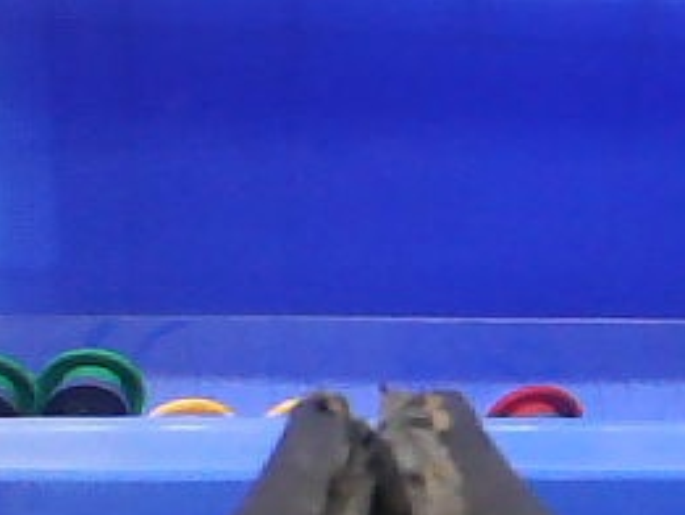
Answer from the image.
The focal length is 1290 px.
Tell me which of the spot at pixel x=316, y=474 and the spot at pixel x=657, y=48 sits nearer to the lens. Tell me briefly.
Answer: The spot at pixel x=316, y=474, by the look of it.
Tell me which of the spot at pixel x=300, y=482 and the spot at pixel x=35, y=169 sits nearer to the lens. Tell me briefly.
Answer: The spot at pixel x=300, y=482, by the look of it.
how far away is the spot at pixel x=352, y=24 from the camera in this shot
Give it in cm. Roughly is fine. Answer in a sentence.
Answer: Its depth is about 49cm.
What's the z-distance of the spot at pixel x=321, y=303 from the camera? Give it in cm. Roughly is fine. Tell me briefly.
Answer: 55cm, roughly.
